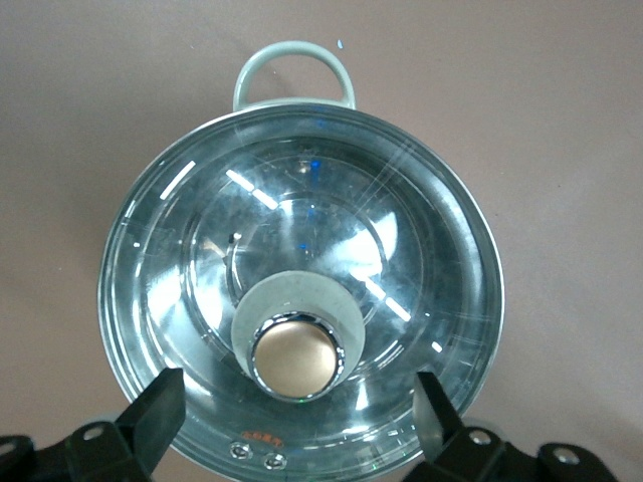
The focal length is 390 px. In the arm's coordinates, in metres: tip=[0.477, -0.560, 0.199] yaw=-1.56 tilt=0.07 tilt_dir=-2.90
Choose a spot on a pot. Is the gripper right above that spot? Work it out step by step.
Pot: at (273, 300)
Spot straight below the gripper: (301, 381)
Error right in the picture ≈ -0.013 m
Error up in the picture ≈ 0.031 m
Picture right, in the arm's axes = (cos(yaw), sin(yaw)) = (cos(-1.56), sin(-1.56)) = (0.011, -1.000)
Picture up, in the arm's axes = (-sin(yaw), cos(yaw)) = (1.000, 0.011)
Move = error right × picture right + error up × picture up = -0.013 × (0.011, -1.000) + 0.031 × (1.000, 0.011) = (0.031, 0.013) m
Goal = tip + move = (0.477, -0.560) + (0.031, 0.013) = (0.508, -0.547) m
Length of the move = √(0.031² + 0.013²) = 0.034 m
Lined up (within 0.02 m)? 0.034 ≥ 0.02, so no
